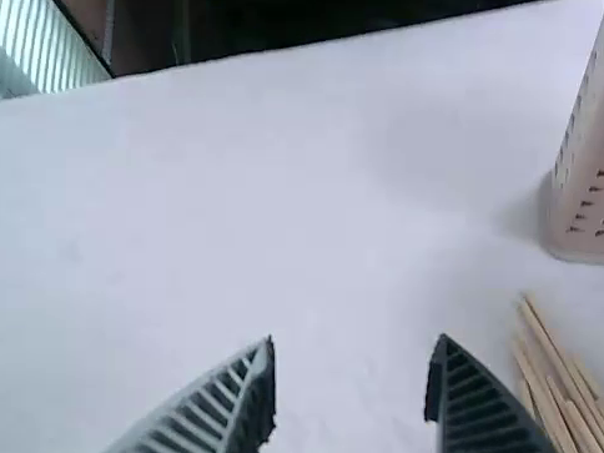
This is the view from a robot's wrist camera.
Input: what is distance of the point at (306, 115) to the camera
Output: 18.2 inches
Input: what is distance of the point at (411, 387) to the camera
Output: 13.9 inches
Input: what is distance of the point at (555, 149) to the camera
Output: 16.2 inches
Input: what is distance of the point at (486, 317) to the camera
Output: 14.4 inches
